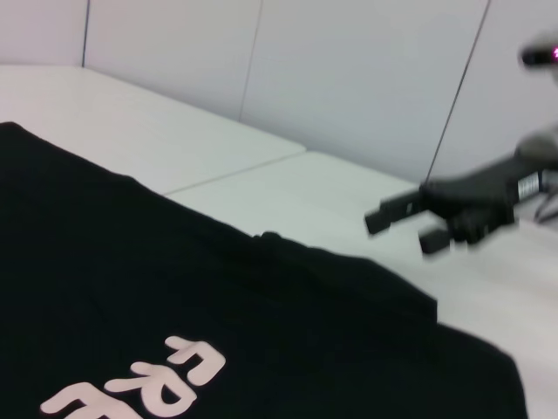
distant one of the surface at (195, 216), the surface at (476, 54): the surface at (476, 54)
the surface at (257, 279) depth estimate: 44.8 cm
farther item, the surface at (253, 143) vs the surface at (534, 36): the surface at (253, 143)
